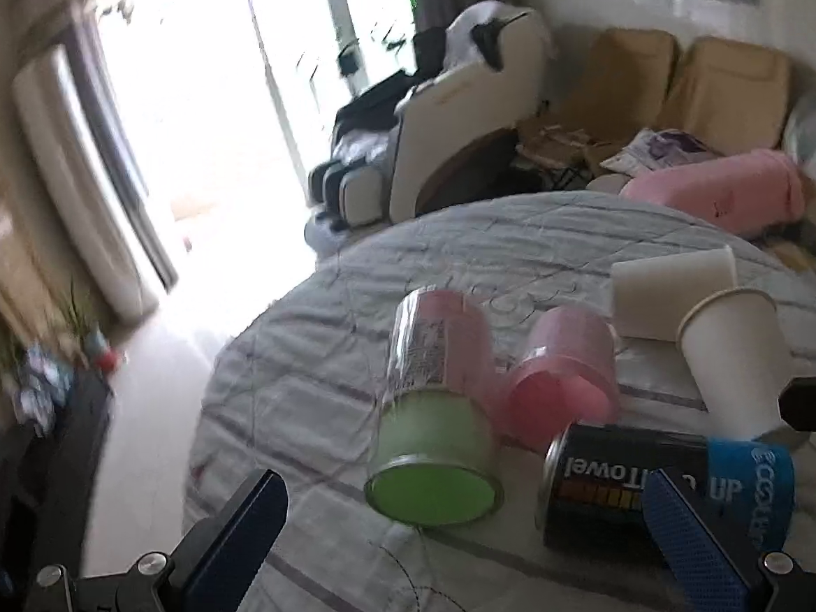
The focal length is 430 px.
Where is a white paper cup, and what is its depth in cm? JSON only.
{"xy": [733, 346], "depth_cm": 19.9}
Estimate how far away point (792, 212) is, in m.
0.882
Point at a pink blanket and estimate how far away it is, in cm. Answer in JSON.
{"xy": [752, 191], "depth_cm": 83.6}
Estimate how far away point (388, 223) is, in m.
1.737
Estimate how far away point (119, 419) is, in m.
1.377
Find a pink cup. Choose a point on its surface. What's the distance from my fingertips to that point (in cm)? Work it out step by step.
Where the fingertips would meet: pixel (460, 460), depth ≈ 13.1 cm
Pink cup: pixel (562, 381), depth ≈ 21.0 cm
Ahead = object depth - fingertip depth = 21.0 - 13.1 = 7.9 cm
Right of the fingertips ≈ 5.1 cm
Down from the fingertips ≈ -1.8 cm
Distance = sqrt(ahead^2 + right^2 + down^2) = sqrt(7.9^2 + 5.1^2 + (-1.8)^2) = 9.6 cm
